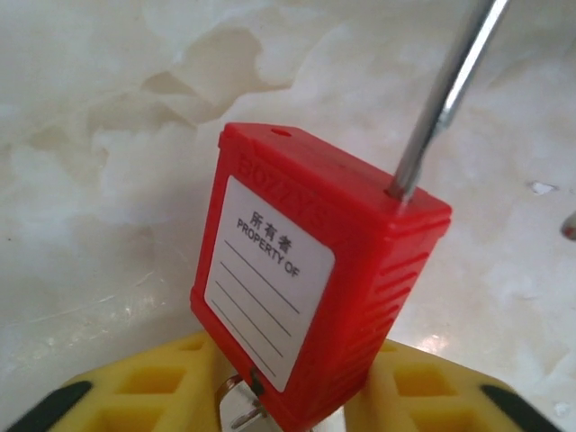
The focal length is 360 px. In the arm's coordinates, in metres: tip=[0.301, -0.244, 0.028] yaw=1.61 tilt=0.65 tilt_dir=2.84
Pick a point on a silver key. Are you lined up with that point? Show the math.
Silver key: pixel (241, 409)
Spot straight below the gripper: (285, 348)
Gap right in the image ≈ -0.009 m
Gap up in the image ≈ -0.020 m
Image right, in the arm's axes = (cos(yaw), sin(yaw)) = (cos(1.61), sin(1.61)) = (-0.039, 0.999)
Image up, in the arm's axes = (-sin(yaw), cos(yaw)) = (-0.999, -0.039)
Move = gap right * image right + gap up * image up = -0.009 * (-0.039, 0.999) + (-0.020) * (-0.999, -0.039) = (0.020, -0.008) m
Goal = tip + move = (0.301, -0.244) + (0.020, -0.008) = (0.321, -0.252) m
Length of the move = sqrt(0.020^2 + (-0.008)^2) = 0.022 m
Lined up (within 0.02 m)? 0.022 >= 0.02, so no
